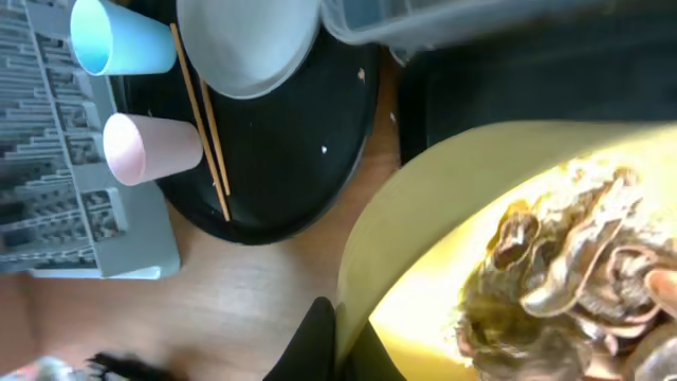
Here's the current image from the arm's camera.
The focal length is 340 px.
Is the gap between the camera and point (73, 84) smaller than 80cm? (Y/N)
Y
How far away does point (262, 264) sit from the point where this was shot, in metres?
0.416m
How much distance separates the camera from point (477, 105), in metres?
0.277m
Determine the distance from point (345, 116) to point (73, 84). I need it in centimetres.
34.7cm
